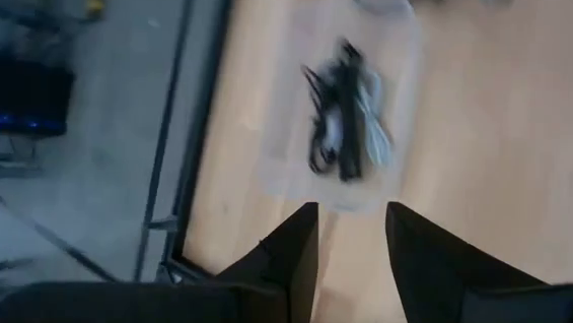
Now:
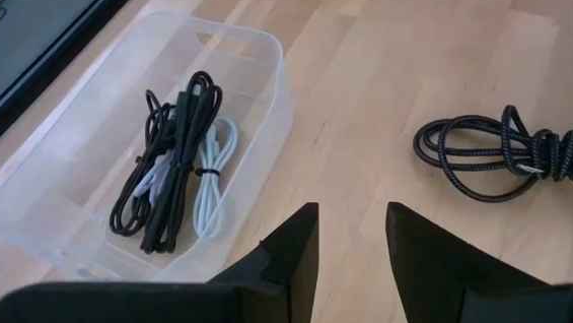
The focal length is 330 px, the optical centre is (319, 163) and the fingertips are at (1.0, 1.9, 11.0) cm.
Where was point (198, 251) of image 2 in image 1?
[379, 176]
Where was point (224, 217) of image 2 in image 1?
[392, 148]
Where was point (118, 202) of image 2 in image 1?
[309, 152]
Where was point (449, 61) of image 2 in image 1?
out of view
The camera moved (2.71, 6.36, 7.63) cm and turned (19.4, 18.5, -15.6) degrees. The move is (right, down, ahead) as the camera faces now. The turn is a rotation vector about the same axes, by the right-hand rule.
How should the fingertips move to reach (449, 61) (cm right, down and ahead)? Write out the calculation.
In image 1: out of view, so can't triangulate
Estimated depth ≈ 32.1 cm
Right of the camera ≈ 12.8 cm
Down from the camera ≈ -10.0 cm
From the fingertips = (right, down, depth) − fingertips = (12.8, -10.0, 32.1) − (1.0, 1.9, 11.0) = (11.8, -11.9, 21.1) cm
Between the fingers? no
